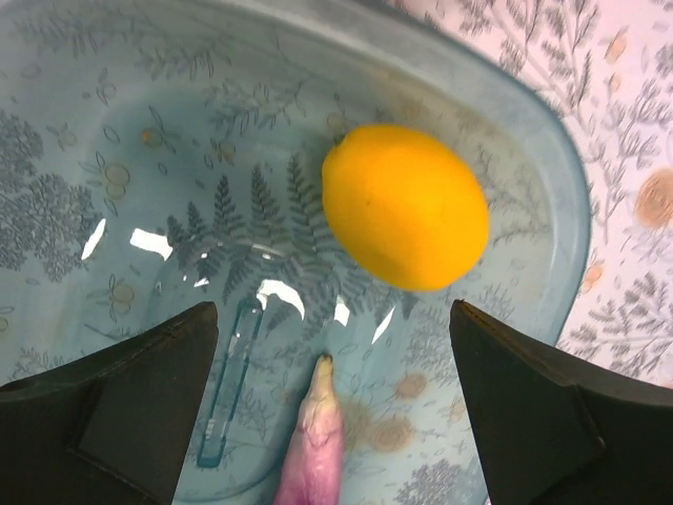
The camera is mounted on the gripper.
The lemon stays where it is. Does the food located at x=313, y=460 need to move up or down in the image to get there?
up
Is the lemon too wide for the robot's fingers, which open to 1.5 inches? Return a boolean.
true
